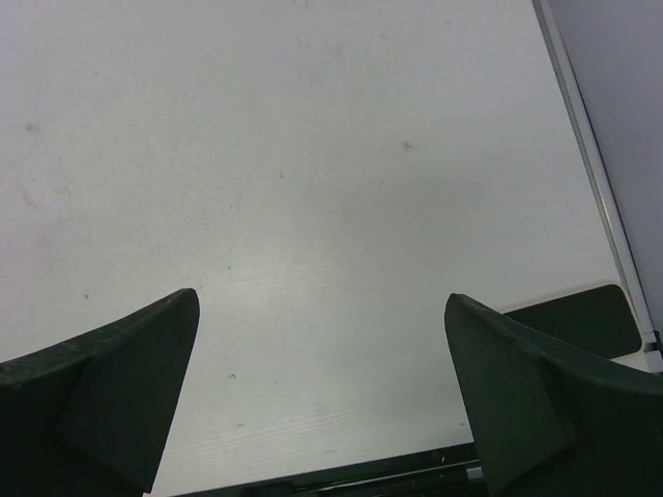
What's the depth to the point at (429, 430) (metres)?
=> About 0.408 m
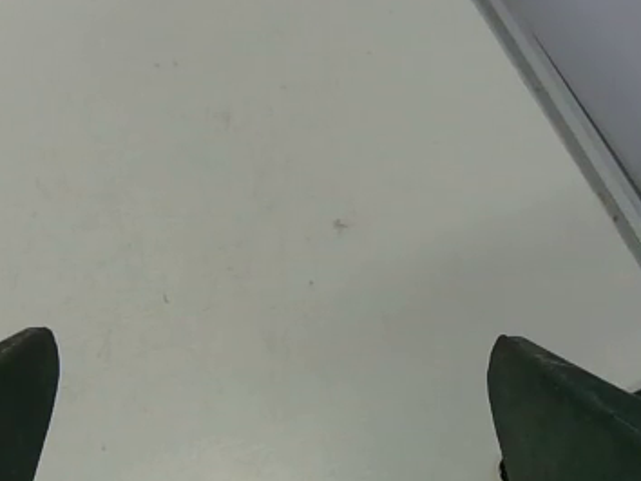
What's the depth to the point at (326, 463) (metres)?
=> About 0.478 m
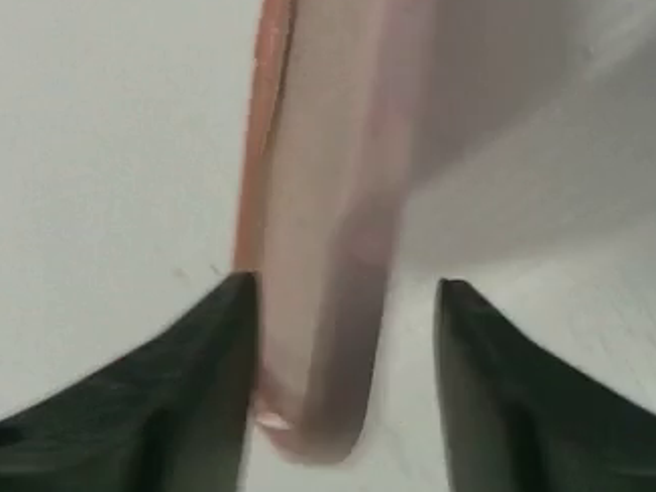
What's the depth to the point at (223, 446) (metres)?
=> About 0.115 m
